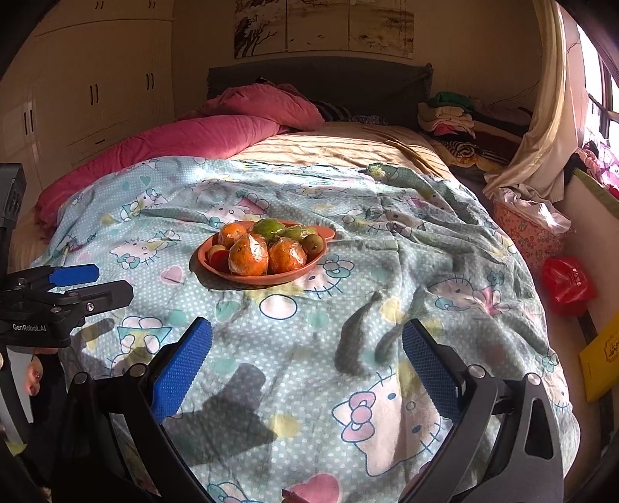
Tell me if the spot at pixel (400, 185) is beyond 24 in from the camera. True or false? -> False
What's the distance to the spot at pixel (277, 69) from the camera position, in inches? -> 64.1 in
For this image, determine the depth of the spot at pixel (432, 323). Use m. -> 0.188 m
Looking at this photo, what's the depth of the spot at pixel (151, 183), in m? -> 0.437 m
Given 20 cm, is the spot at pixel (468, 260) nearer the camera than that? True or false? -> False
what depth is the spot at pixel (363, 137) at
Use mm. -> 993 mm
